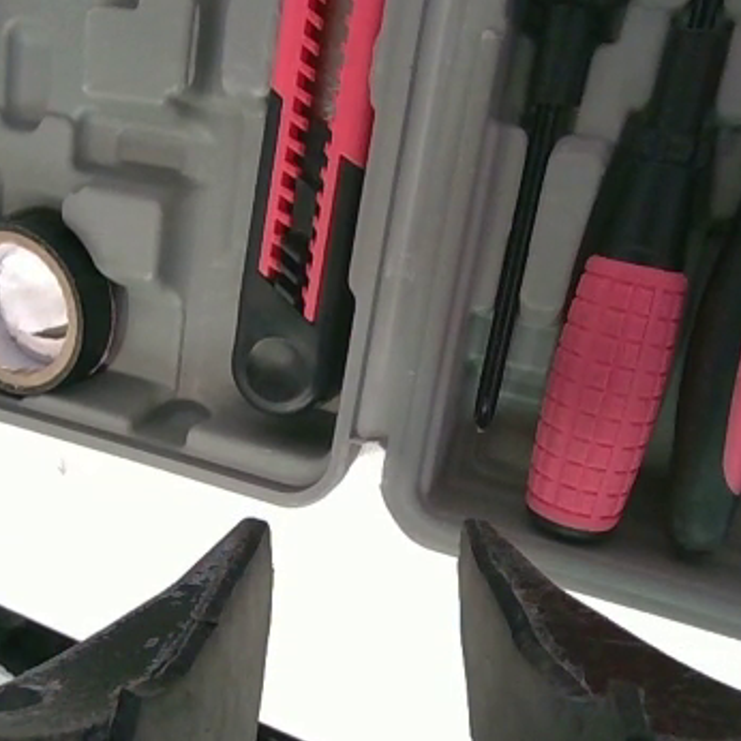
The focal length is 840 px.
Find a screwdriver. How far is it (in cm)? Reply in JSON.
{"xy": [615, 350], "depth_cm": 15.6}
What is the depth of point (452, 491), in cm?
18.1
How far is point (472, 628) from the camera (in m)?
0.125
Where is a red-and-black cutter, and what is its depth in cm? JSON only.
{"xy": [296, 300], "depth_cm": 18.1}
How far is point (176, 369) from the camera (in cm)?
21.0
